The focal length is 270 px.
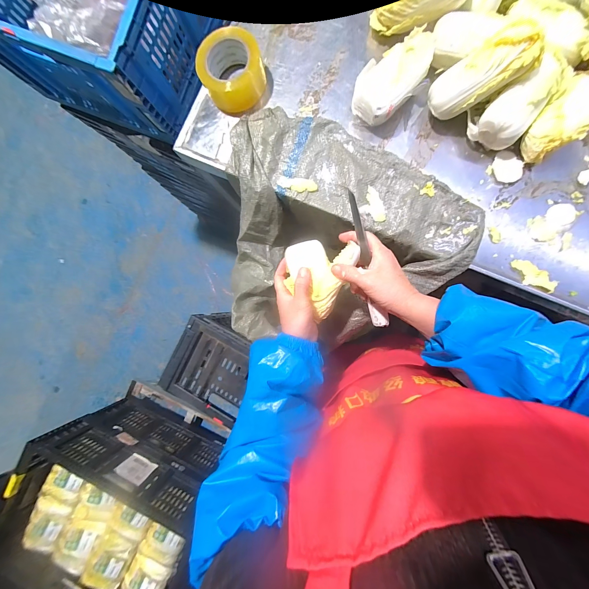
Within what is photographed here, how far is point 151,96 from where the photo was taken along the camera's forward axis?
478mm

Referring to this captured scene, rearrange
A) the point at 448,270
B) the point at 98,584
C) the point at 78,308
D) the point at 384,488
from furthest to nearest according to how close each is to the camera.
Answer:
the point at 78,308 > the point at 98,584 > the point at 448,270 > the point at 384,488

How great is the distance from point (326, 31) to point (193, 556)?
79.3 centimetres

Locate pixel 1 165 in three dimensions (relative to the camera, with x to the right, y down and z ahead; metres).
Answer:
(-1.456, -0.640, 1.326)

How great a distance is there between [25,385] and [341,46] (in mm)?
1928

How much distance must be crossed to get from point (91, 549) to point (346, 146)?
1369 mm

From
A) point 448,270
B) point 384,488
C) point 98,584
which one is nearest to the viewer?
point 384,488

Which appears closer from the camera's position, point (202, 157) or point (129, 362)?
point (202, 157)

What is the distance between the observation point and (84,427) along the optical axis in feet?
3.113

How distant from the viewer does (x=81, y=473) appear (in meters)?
0.825

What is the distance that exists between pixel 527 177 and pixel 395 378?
1.336 feet

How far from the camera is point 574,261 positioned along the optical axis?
0.430 meters

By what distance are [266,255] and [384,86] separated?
1.208 ft

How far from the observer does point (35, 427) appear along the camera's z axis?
4.321ft

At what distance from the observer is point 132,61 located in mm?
419

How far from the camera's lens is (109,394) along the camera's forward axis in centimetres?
135.0

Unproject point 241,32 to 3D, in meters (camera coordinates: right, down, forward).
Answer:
(-0.087, -0.433, 0.442)

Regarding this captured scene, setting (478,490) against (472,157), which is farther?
(472,157)

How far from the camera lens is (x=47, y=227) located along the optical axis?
4.350 ft

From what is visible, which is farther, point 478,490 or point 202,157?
point 202,157

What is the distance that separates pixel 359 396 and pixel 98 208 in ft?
4.877

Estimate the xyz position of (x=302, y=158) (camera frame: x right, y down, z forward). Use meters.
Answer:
(0.014, -0.252, 0.494)

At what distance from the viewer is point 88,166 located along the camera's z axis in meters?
1.266
